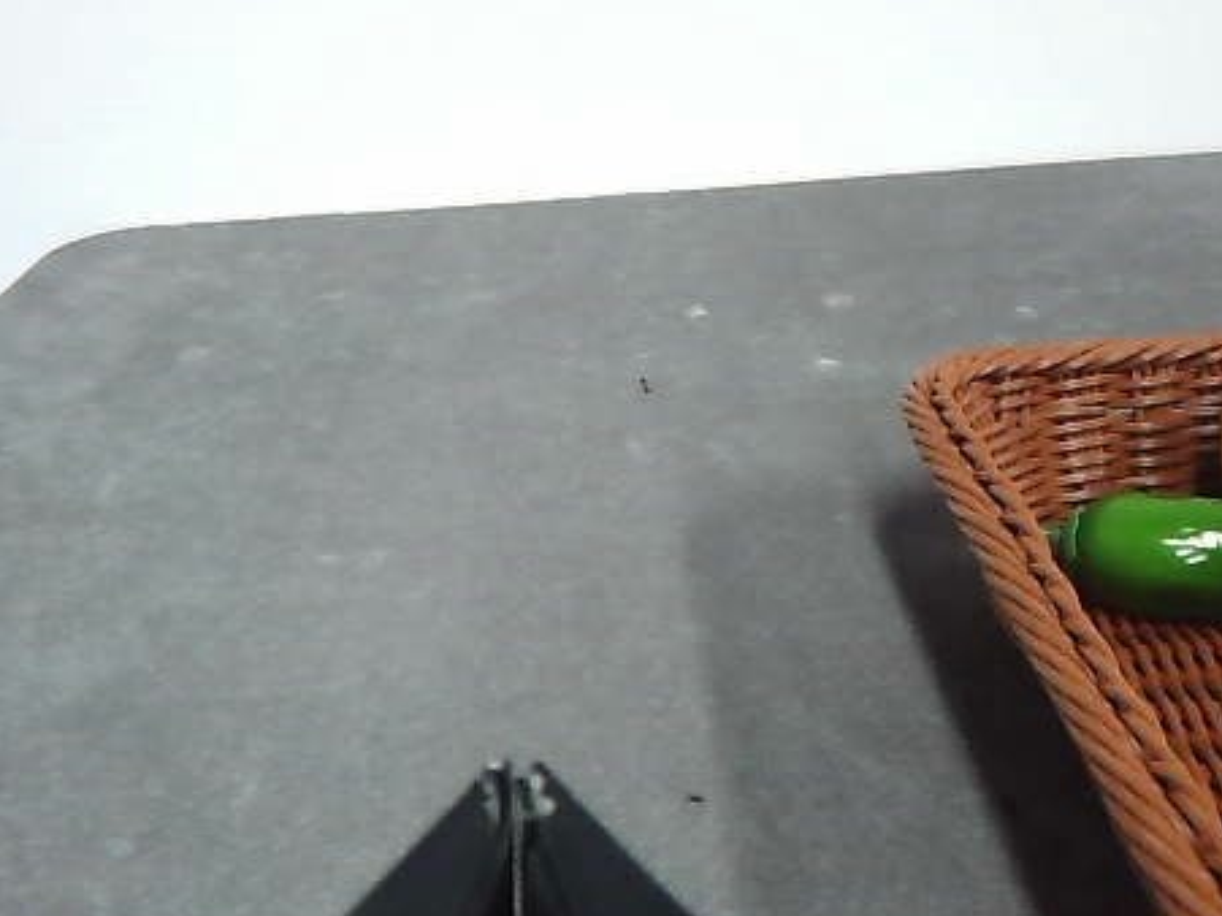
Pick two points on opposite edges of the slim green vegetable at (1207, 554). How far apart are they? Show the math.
True size ≈ 3.1 cm
Endpoints: (1200, 619), (1213, 500)
Size in pixels = √((1213 − 1200)² + (619 − 500)²) = 120 px
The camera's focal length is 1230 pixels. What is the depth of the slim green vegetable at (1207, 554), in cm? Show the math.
Depth = focal length × true size ÷ size in pixels = 1230 × 3.1 ÷ 120 = 31.8 cm
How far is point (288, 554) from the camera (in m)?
0.413
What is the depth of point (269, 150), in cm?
71.8
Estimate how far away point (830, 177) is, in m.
0.727
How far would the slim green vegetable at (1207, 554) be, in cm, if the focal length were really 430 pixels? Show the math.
Depth = focal length × true size ÷ size in pixels = 430 × 3.1 ÷ 120 = 11.1 cm
